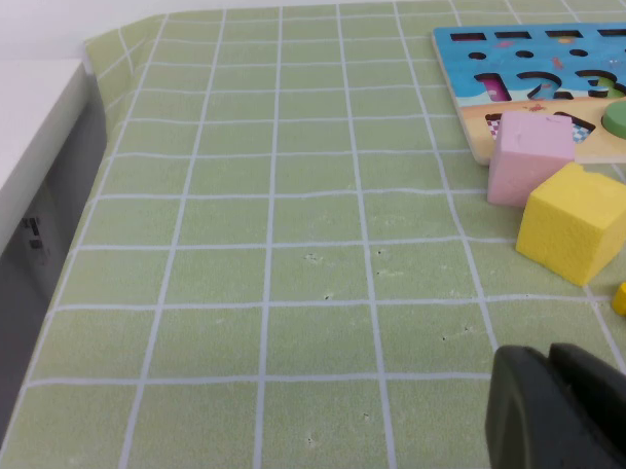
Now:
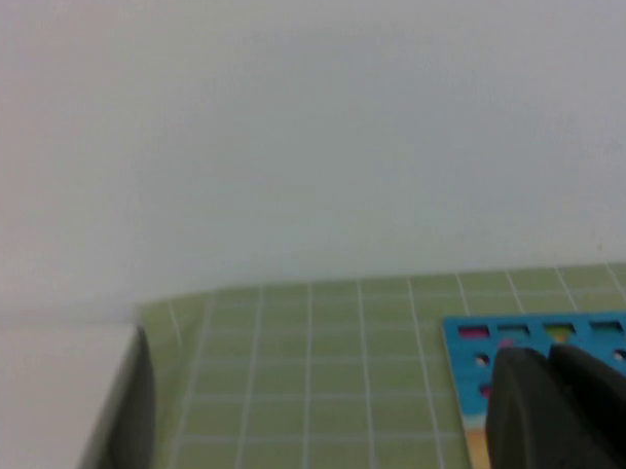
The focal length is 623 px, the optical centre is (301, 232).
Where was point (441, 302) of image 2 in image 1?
[431, 20]
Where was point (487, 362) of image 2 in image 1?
[484, 59]
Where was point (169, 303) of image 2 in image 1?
[117, 33]
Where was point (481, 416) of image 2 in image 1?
[478, 95]
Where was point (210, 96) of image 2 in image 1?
out of view
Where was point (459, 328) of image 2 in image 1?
[452, 35]
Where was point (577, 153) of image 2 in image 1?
out of view
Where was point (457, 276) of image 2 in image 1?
[450, 1]
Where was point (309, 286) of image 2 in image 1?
[281, 10]
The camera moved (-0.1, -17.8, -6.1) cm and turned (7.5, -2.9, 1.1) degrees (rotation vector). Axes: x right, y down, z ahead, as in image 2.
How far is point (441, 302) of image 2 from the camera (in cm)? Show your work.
Same point in image 1: (431, 20)
Lens distortion: small
Corrected for the turn = (431, 20) rotated by (-7.5, 2.9, -1.1) degrees = (456, 103)
Disparity in y = 103 - 302 = -199 px
Pixels from centre = 103 - 232 = -129 px
Depth = (focal length · move down - pixels from centre · move ahead) / disparity = (623 · (-17.8) - (-129) · (-6.1)) / (-199) = (-11089.4 - 786.9) / (-199) = -11876.3 / (-199) = 59.7 cm
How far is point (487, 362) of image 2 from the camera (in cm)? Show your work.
Same point in image 1: (484, 59)
Lens distortion: small
Corrected for the turn = (484, 59) rotated by (-7.5, 2.9, -1.1) degrees = (511, 139)
Disparity in y = 139 - 362 = -223 px
Pixels from centre = 139 - 232 = -93 px
Depth = (focal length · move down - pixels from centre · move ahead) / disparity = (623 · (-17.8) - (-93) · (-6.1)) / (-223) = (-11089.4 - 567.3) / (-223) = -11656.7 / (-223) = 52.3 cm
